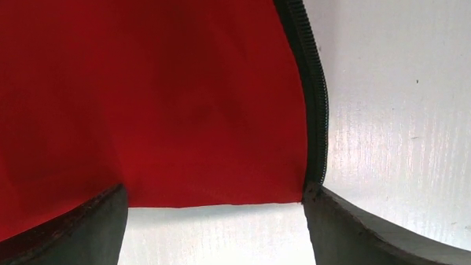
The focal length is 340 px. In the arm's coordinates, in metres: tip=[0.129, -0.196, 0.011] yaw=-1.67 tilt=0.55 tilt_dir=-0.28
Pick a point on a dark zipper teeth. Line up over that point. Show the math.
Dark zipper teeth: at (303, 54)
Spot straight below the gripper: (214, 187)
Offset right in the image ~ 0.036 m
Offset up in the image ~ 0.058 m
Image right, in the arm's axes = (cos(yaw), sin(yaw)) = (cos(-1.67), sin(-1.67)) = (-0.099, -0.995)
Image up, in the arm's axes = (-sin(yaw), cos(yaw)) = (0.995, -0.099)
Move = offset right * image right + offset up * image up = 0.036 * (-0.099, -0.995) + 0.058 * (0.995, -0.099) = (0.054, -0.042) m
Target = tip + move = (0.129, -0.196) + (0.054, -0.042) = (0.183, -0.238) m
Distance to move = sqrt(0.054**2 + (-0.042)**2) = 0.068 m
Lined up already (within 0.02 m)? 0.068 >= 0.02, so no
